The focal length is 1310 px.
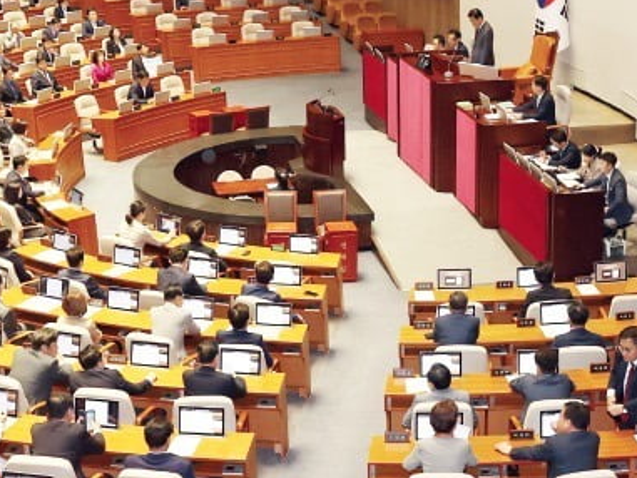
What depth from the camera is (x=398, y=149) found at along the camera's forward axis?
19069 mm

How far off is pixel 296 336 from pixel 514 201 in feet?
14.5

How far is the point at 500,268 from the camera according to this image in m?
14.7

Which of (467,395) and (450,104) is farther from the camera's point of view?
(450,104)

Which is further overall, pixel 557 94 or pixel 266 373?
pixel 557 94

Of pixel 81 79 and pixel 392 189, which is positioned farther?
pixel 81 79

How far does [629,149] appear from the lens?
16317 mm

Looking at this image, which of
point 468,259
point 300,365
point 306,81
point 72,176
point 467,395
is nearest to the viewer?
point 467,395

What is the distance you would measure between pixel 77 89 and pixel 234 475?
12.9 m

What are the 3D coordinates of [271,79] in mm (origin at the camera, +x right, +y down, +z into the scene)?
(-857, -3010, 24925)

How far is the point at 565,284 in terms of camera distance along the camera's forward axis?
1283 centimetres

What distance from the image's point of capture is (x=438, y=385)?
9.32m

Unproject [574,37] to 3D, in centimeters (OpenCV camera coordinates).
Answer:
(360, -284, 1815)

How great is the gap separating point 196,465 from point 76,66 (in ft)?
47.2

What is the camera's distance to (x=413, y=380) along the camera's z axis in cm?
1046

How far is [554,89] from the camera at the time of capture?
17644 mm

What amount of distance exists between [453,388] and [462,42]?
12.1m

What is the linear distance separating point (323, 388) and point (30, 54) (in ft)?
39.2

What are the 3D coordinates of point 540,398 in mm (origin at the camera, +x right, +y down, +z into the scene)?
(1629, 1172, 9478)

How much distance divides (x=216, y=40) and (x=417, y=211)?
9.47 m

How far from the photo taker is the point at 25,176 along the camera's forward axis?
16.0 metres

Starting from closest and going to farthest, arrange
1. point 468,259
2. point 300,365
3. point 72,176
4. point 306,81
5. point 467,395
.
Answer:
point 467,395
point 300,365
point 468,259
point 72,176
point 306,81

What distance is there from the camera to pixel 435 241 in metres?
15.5
